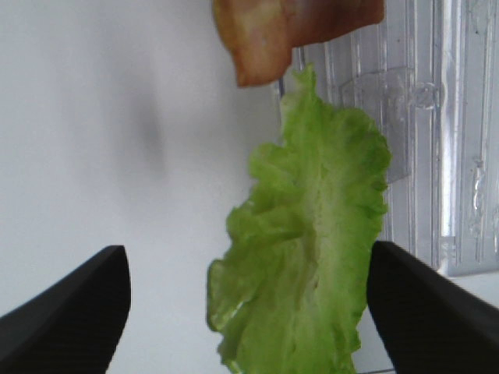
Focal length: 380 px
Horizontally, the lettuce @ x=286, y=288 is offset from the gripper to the right.
